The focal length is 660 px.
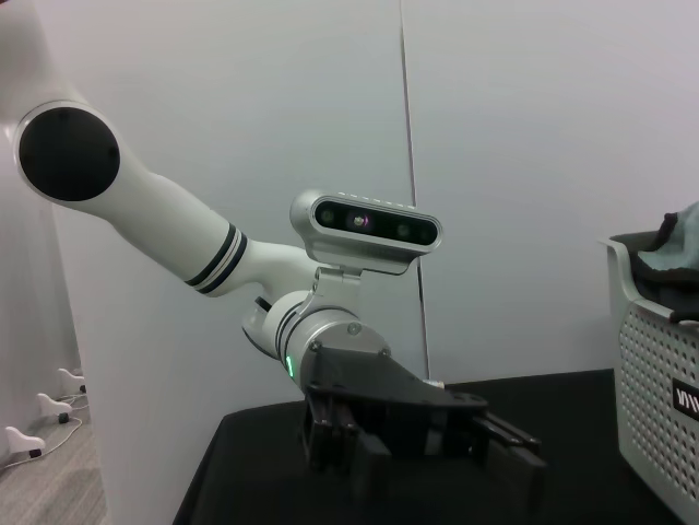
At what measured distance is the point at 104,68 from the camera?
702 mm

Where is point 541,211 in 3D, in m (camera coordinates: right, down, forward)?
(0.215, -0.062, 0.773)

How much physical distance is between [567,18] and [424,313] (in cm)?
37.1

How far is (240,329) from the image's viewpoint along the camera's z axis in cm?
77.5

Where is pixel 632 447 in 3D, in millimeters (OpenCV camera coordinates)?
(224, 149, 543)

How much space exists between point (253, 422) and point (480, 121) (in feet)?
1.390

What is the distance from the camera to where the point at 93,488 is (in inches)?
81.70

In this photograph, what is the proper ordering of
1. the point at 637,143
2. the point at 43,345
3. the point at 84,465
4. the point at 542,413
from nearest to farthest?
1. the point at 542,413
2. the point at 637,143
3. the point at 84,465
4. the point at 43,345

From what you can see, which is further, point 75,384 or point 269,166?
point 75,384

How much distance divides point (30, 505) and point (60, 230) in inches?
62.73

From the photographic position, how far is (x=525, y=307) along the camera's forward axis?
30.97 inches

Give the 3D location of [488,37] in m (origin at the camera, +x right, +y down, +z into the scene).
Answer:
(0.147, -0.253, 0.743)

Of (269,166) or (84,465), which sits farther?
(84,465)

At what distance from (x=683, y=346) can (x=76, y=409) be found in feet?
9.325

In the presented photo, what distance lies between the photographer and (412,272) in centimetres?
77.5

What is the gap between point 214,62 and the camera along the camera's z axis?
71.4 cm

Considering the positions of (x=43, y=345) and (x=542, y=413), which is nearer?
(x=542, y=413)

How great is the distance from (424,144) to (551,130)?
0.147 metres

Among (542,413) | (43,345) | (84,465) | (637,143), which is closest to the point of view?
(542,413)

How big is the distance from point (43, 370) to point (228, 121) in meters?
2.539

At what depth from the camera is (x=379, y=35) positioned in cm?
73.0

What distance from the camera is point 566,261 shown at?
78.3cm

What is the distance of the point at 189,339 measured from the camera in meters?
0.772
